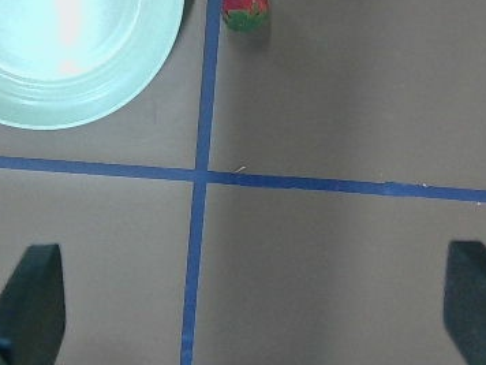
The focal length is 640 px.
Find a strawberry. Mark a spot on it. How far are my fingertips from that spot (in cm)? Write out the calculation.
Where the fingertips would meet: at (253, 255), depth ≈ 15.9 cm
Strawberry: at (246, 0), depth ≈ 40.2 cm
Ahead = object depth - fingertip depth = 40.2 - 15.9 = 24.3 cm
Right of the fingertips ≈ 1.3 cm
Down from the fingertips ≈ -10.1 cm
Total distance = √(ahead² + right² + down²) = √(24.3² + 1.3² + (-10.1)²) = 26.3 cm
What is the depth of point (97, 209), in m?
0.485
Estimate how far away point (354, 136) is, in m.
0.460
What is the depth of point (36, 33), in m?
0.433
